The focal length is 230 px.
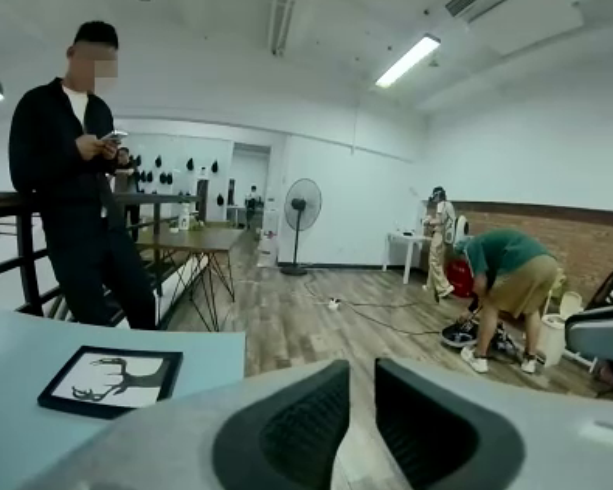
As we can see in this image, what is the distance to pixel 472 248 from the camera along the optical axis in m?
1.379

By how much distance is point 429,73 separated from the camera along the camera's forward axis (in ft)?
8.723

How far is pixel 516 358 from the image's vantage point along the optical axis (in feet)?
4.373

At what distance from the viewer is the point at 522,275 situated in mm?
1068

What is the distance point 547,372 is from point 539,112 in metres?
2.904

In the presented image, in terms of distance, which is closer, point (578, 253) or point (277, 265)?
point (578, 253)

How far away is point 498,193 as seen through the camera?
7.806 feet

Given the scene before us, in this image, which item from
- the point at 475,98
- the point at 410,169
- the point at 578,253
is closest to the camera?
the point at 578,253

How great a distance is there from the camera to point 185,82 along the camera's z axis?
3096 mm

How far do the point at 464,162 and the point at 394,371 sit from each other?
155.22 inches

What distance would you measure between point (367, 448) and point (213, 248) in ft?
4.493

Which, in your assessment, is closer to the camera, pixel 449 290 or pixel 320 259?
pixel 449 290

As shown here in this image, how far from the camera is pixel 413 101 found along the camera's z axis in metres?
3.582

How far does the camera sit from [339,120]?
3597mm

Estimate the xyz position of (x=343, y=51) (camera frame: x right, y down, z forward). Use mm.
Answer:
(403, -2865, 2879)

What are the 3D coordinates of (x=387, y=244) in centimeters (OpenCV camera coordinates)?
(146.9, -1.8, 410.2)

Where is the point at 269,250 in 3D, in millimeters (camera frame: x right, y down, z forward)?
(-623, 89, 3981)

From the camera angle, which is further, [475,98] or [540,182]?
[475,98]

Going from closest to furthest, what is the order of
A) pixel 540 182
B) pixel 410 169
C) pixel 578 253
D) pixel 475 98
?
pixel 578 253 < pixel 540 182 < pixel 475 98 < pixel 410 169

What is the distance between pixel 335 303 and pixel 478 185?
8.610ft

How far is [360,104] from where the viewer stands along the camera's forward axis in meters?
3.586

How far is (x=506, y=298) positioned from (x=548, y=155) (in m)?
2.029

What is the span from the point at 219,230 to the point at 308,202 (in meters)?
1.733
